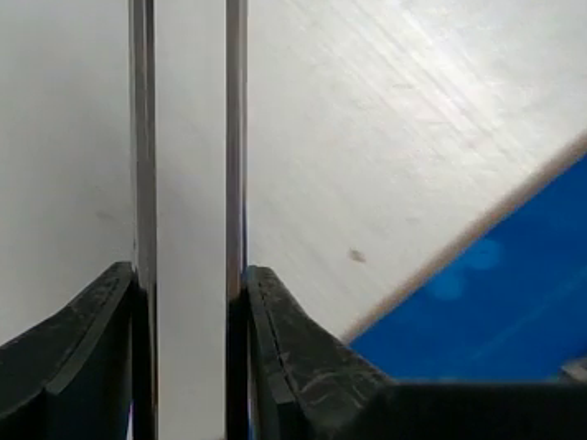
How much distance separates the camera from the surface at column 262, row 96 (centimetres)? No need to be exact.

About 29 centimetres

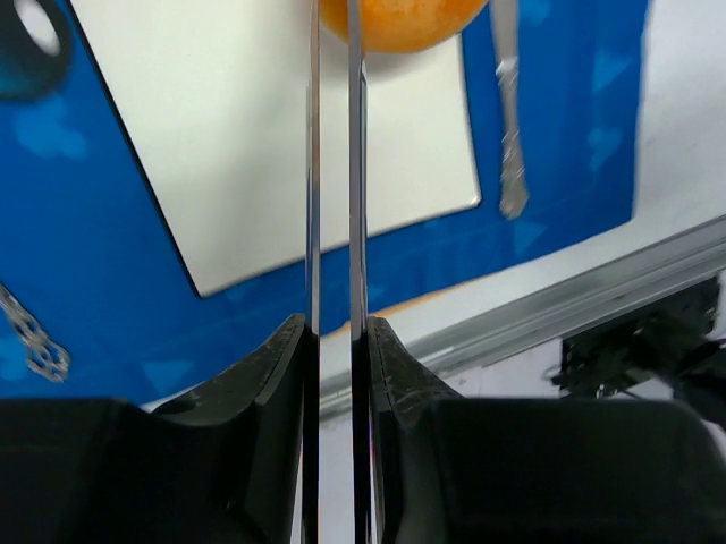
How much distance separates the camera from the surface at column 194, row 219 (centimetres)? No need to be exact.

About 28 centimetres

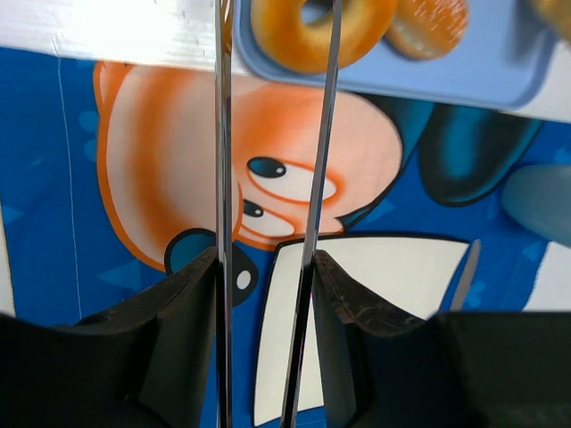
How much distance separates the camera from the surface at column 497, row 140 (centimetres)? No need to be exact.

About 36 centimetres

